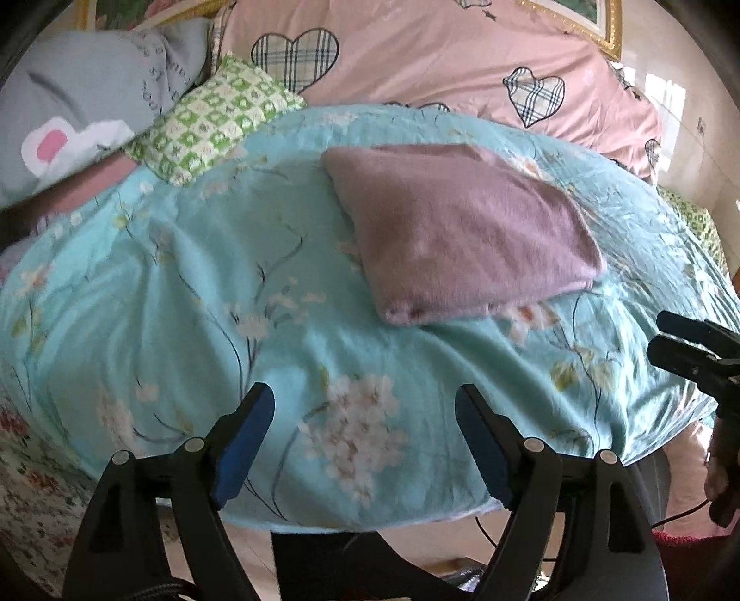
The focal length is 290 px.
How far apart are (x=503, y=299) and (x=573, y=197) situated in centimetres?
43.3

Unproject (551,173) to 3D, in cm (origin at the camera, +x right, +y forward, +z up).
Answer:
(41.5, 47.7, 30.0)

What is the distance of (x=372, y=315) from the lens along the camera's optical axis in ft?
0.726

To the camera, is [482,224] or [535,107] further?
[535,107]

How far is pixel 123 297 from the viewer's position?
0.212 metres

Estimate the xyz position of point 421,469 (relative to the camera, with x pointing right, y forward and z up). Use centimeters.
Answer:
(3.6, 16.0, -10.4)

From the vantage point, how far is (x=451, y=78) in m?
0.535

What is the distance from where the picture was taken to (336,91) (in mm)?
578

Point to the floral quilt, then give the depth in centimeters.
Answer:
(231, 287), 23.5 centimeters

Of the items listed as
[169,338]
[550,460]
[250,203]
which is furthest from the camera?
[250,203]

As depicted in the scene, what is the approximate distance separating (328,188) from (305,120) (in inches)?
12.35

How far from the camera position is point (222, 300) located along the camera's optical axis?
222 mm

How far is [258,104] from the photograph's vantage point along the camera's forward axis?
1.665ft

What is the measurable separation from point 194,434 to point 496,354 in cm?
23.1

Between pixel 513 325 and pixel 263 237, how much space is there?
0.861ft

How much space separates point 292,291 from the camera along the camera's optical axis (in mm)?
236

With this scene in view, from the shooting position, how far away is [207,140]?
1.462ft

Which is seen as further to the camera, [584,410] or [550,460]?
[584,410]
